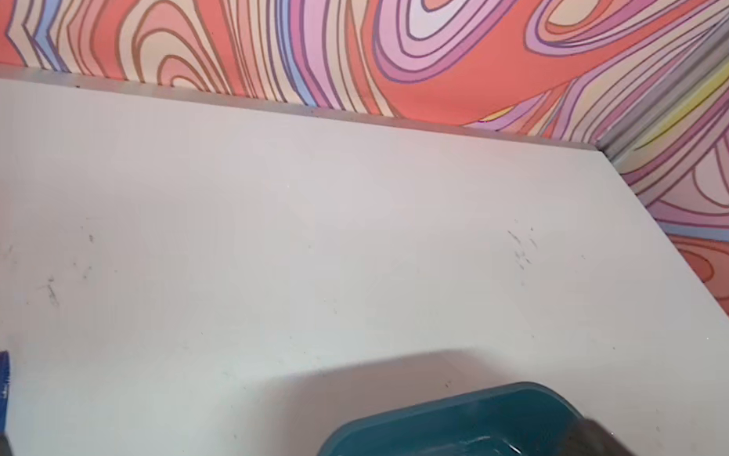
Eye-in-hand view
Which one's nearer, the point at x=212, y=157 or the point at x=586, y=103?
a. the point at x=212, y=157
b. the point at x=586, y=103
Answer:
a.
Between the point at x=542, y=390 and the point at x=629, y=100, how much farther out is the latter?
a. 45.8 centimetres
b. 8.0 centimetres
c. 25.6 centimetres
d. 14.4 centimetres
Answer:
a.
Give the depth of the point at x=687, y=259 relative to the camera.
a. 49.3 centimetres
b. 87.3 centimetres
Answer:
b.
